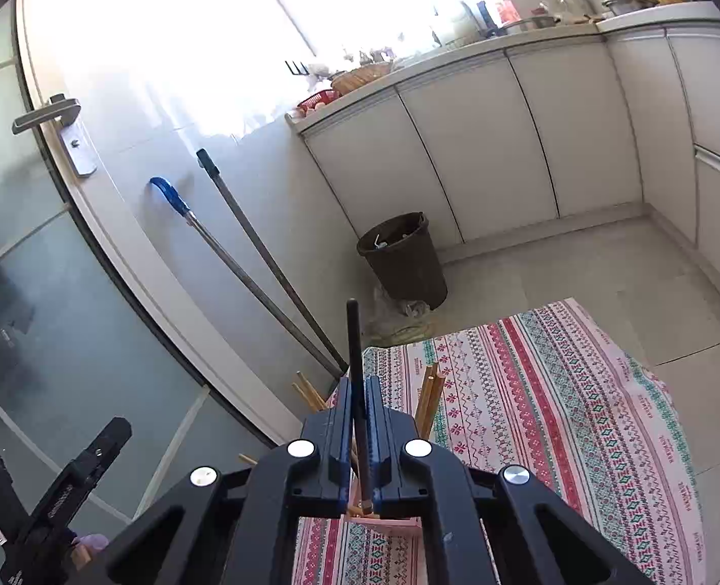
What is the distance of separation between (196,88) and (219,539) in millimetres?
990

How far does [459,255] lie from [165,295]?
108.5cm

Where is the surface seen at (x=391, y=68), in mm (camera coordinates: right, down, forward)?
(120, -877, 989)

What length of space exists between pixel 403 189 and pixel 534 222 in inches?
20.39

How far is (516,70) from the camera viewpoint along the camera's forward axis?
738 millimetres

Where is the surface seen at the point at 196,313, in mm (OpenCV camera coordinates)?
(-265, 32, 458)

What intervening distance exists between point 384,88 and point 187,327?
0.947 metres

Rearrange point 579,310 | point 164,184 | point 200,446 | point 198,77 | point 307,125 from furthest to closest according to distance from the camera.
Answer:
point 307,125 > point 198,77 > point 164,184 > point 579,310 > point 200,446

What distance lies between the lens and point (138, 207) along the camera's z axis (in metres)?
0.487

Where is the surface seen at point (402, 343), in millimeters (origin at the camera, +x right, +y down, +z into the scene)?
(138, 164, 1002)

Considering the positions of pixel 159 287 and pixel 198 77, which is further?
pixel 198 77

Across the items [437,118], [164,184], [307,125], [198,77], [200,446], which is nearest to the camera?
[200,446]

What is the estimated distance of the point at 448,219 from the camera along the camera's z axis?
3.757ft

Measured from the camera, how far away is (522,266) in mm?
1037

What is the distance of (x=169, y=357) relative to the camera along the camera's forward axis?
41.0 centimetres

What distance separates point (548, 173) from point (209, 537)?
1.219 m

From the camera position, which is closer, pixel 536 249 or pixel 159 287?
pixel 159 287

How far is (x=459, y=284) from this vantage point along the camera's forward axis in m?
1.134

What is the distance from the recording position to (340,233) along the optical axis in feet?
3.882

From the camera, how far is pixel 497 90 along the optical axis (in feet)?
2.636

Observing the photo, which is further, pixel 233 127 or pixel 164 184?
pixel 233 127

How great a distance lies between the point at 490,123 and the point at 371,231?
1.942ft

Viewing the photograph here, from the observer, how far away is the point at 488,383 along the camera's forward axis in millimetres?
426
